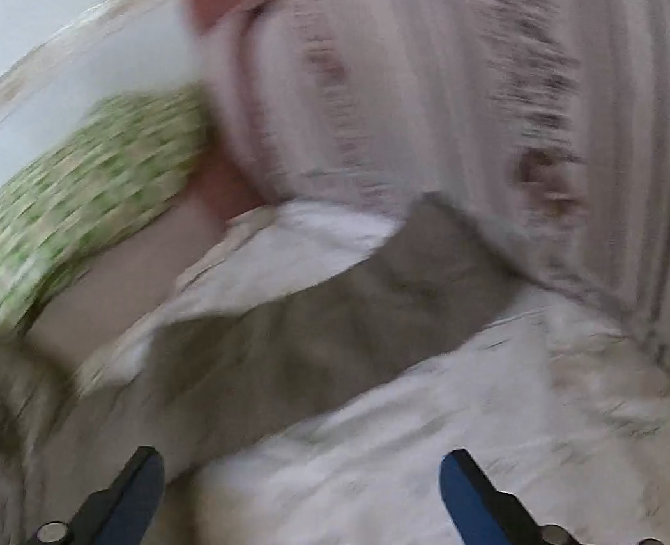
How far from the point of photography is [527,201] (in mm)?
263

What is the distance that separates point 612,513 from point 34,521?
60.3cm

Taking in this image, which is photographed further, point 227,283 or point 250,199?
point 250,199

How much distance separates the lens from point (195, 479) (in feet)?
1.018

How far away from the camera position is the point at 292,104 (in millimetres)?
506

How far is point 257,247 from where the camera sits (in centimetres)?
58.8

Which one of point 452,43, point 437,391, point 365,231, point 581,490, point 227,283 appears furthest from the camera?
point 227,283

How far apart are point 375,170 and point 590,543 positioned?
405 mm

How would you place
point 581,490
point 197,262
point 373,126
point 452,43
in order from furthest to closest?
point 197,262 > point 373,126 > point 452,43 > point 581,490

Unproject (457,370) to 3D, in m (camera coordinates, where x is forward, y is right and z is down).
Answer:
(0.296, 0.099, 0.075)

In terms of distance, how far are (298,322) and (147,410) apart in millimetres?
174

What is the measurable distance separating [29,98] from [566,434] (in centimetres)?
104.7

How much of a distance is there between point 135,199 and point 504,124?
0.506 m

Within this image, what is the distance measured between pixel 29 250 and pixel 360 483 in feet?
1.780

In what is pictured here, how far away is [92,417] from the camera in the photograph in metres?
0.408

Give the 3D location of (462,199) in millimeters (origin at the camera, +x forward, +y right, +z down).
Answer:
(333, 112, -67)

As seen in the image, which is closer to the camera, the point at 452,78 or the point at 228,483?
the point at 452,78

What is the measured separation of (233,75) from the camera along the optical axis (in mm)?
594

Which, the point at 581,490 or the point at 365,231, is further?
the point at 365,231

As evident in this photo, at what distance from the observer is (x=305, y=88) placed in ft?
1.505

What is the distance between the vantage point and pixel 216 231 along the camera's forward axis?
64.4 cm

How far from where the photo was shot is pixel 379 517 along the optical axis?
0.226m

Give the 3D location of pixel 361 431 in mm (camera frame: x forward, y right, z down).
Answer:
(290, 23, 124)
